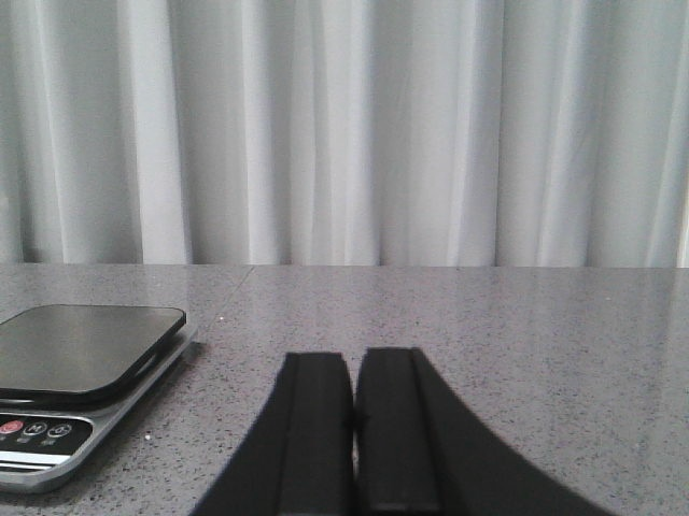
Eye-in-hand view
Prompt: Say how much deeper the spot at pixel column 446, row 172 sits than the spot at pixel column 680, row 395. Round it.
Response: 13 inches

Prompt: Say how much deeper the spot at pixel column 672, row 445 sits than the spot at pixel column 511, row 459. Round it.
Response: 10 inches

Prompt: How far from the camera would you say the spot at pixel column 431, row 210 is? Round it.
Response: 29 inches

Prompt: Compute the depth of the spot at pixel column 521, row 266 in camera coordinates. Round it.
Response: 29 inches

